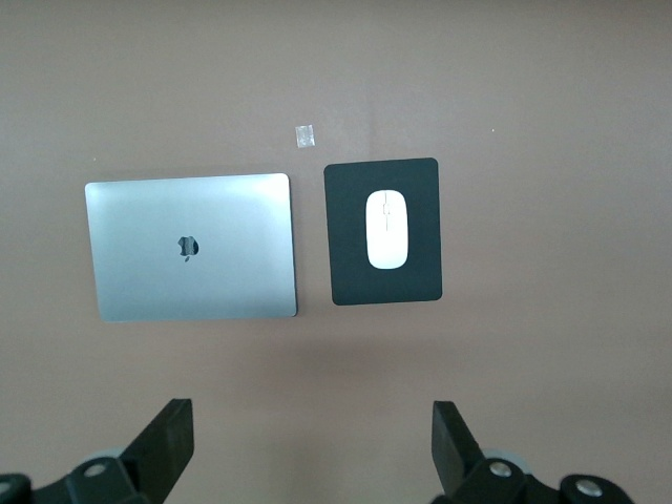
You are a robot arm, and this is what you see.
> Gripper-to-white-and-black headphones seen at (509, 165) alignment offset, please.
I don't see the white-and-black headphones anywhere in the frame.
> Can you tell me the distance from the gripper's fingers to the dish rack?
The camera can't see the dish rack from here.
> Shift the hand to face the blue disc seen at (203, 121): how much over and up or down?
I can't spot any blue disc.
